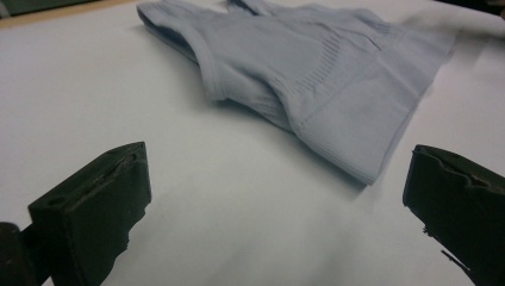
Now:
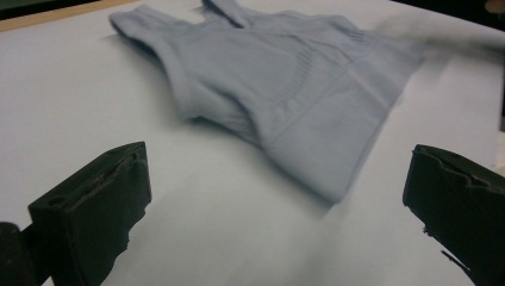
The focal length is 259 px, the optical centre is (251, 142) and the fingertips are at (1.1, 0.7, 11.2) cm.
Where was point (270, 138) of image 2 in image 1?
[300, 119]
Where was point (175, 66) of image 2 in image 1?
[203, 49]
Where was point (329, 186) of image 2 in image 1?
[361, 168]
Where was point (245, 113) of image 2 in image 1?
[274, 95]
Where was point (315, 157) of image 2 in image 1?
[345, 139]
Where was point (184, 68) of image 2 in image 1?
[212, 51]
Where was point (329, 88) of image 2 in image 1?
[358, 75]
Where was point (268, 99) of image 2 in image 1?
[296, 82]
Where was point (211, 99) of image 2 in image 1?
[240, 81]
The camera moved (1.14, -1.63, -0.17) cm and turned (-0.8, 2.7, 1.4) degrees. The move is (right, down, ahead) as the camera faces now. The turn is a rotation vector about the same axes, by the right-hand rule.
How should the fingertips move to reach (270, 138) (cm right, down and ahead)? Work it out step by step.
In image 1: (300, 119)
Lens distortion: small
Without the rotation = (300, 119) rotated by (0.8, -2.7, -1.4) degrees = (287, 115)
Disparity in y = 115 - 138 = -23 px
Pixels from centre = 115 - 142 = -27 px
Depth = (focal length × move down - pixels from centre × move ahead) / disparity = (259 × (-1.63) - (-27) × (-0.17)) / (-23) = (-422.17 - 4.59) / (-23) = -426.76 / (-23) = 18.6 cm
Right of the camera = (x - centre x) × depth / focal length = (270 - 251) × 18.6 / 259 = 1.4 cm
Down from the camera = (y - centre y) × depth / focal length = (138 - 142) × 18.6 / 259 = -0.3 cm
Offset = (right, down, depth) - fingertips = (1.4, -0.3, 18.6) - (1.1, 0.7, 11.2) = (0.3, -1.0, 7.4) cm
Is that point where the fingertips would close? no
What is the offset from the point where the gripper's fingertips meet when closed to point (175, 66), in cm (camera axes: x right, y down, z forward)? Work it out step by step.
In image 1: (203, 49)
Lens distortion: small
Without the rotation = (203, 49) rotated by (0.8, -2.7, -1.4) degrees = (188, 45)
Disparity in y = 45 - 66 = -21 px
Pixels from centre = 45 - 142 = -97 px
Depth = (focal length × move down - pixels from centre × move ahead) / disparity = (259 × (-1.63) - (-97) × (-0.17)) / (-21) = (-422.17 - 16.49) / (-21) = -438.66 / (-21) = 20.9 cm
Right of the camera = (x - centre x) × depth / focal length = (175 - 251) × 20.9 / 259 = -6.1 cm
Down from the camera = (y - centre y) × depth / focal length = (66 - 142) × 20.9 / 259 = -6.1 cm
Offset = (right, down, depth) - fingertips = (-6.1, -6.1, 20.9) - (1.1, 0.7, 11.2) = (-7.2, -6.8, 9.7) cm
Is that point where the fingertips would close? no
